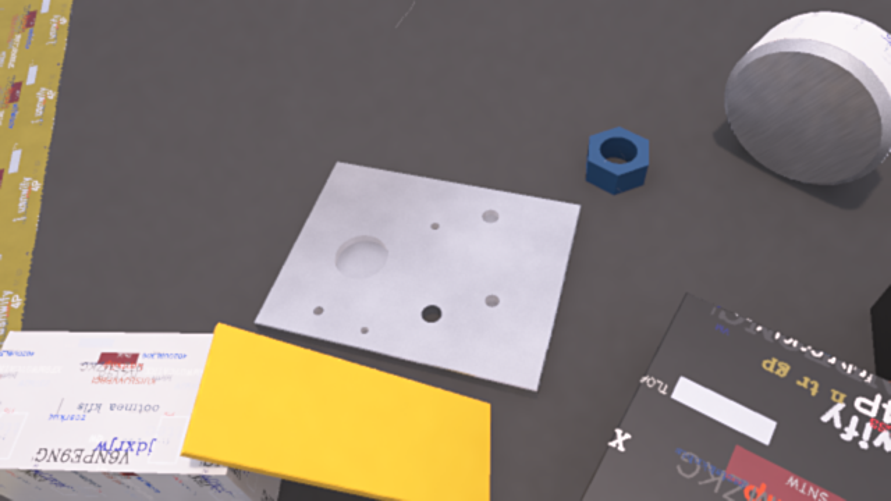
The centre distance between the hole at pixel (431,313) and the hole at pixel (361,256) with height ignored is 52 millimeters.
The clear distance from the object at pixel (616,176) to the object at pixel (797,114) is 44 millimeters.
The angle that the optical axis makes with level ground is 54 degrees.
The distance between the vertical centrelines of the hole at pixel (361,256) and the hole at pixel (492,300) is 73 millimeters.
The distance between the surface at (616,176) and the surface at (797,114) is 93 millimeters.
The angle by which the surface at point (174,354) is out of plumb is 90 degrees.
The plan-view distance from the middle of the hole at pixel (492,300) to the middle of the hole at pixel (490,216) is 53 millimeters.
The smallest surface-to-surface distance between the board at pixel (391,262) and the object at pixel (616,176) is 22 millimeters.
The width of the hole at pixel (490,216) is 9 millimeters.
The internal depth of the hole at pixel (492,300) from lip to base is 6 millimeters.
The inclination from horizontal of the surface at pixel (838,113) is 90 degrees.
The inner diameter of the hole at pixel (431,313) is 10 millimeters.
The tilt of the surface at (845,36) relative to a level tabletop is 0 degrees.
